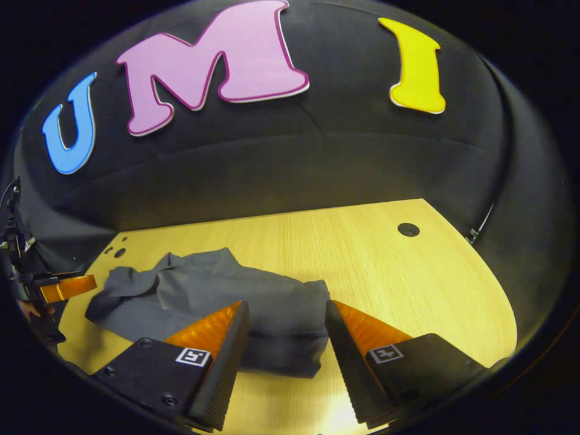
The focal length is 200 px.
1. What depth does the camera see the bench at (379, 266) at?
That's 12.5 in.
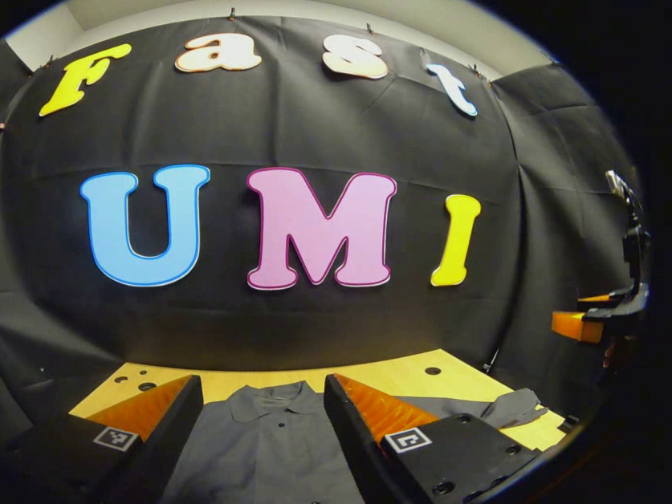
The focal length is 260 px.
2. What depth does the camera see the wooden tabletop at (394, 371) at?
That's 27.8 in.
